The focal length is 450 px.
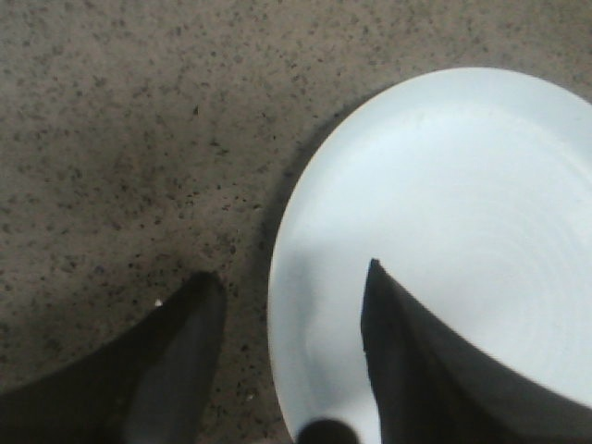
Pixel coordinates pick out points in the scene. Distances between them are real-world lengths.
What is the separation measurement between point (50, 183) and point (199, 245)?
54mm

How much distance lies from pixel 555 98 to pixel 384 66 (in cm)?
7.2

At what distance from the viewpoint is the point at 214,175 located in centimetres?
17.1

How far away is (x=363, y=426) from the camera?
161mm

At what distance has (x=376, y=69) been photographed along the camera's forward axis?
0.200 m

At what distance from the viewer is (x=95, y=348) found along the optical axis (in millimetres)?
148

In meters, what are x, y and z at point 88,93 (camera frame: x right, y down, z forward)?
(-0.075, -0.039, 0.165)

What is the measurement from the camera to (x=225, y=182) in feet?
0.561

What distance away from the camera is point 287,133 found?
182 mm

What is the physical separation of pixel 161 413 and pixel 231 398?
82 mm

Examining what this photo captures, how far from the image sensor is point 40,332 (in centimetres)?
14.5

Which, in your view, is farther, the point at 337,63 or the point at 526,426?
the point at 337,63

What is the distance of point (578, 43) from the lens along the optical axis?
9.27 inches

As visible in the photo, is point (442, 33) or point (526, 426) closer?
point (526, 426)

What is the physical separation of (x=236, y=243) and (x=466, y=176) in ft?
0.336

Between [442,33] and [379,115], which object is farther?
[442,33]

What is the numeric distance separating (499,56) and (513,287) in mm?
110

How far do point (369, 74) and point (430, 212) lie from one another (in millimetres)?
65

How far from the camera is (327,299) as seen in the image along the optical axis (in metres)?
0.166

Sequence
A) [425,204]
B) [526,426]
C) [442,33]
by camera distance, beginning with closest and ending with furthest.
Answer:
[526,426] → [425,204] → [442,33]

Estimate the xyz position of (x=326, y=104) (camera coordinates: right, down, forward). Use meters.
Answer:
(0.013, -0.040, 0.189)

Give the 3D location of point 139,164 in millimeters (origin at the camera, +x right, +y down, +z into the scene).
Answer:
(-57, -13, 164)

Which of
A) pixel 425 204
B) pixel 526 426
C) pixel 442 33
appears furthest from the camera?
pixel 442 33
